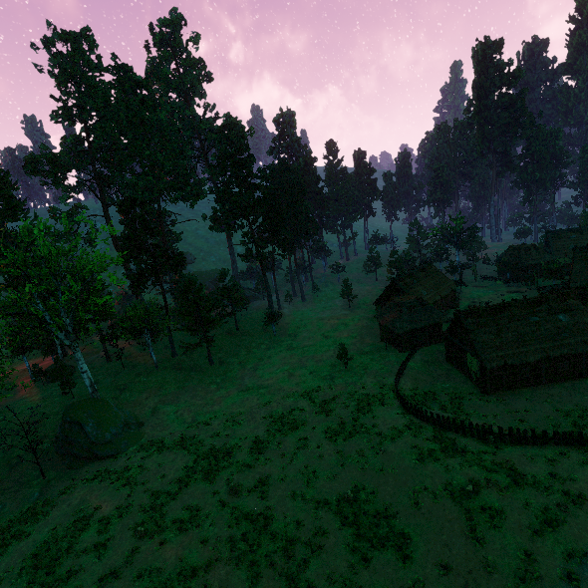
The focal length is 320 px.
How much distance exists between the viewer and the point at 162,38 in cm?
6342

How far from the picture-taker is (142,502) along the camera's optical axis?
24988mm

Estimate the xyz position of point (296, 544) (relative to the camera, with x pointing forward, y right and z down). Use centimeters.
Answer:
(1968, 14, 1535)

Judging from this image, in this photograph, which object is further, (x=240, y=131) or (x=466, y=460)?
(x=240, y=131)

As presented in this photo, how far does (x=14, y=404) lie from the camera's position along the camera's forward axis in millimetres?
42540

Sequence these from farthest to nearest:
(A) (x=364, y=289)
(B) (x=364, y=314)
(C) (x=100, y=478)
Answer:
1. (A) (x=364, y=289)
2. (B) (x=364, y=314)
3. (C) (x=100, y=478)

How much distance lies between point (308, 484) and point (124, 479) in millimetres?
16405

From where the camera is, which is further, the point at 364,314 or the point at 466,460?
the point at 364,314

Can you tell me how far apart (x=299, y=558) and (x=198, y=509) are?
861 cm

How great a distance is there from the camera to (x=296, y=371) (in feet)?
141

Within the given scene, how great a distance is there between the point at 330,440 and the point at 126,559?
54.6ft

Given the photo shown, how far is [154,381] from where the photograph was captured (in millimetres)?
43141

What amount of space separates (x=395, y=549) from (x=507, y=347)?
23.1m

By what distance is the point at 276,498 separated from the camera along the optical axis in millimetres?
23293

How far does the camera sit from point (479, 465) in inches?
835

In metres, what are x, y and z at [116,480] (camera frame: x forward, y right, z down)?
(27.83, -15.48, 16.25)

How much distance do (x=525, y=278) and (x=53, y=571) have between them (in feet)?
238

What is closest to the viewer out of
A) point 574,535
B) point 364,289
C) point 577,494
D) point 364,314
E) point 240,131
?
point 574,535

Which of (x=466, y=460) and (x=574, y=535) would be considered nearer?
(x=574, y=535)

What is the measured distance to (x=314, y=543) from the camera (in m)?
19.5

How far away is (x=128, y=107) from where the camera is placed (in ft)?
184

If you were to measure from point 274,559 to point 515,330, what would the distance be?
30.4m

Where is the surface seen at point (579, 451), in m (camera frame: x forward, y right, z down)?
(20.47, 18.18, 10.06)
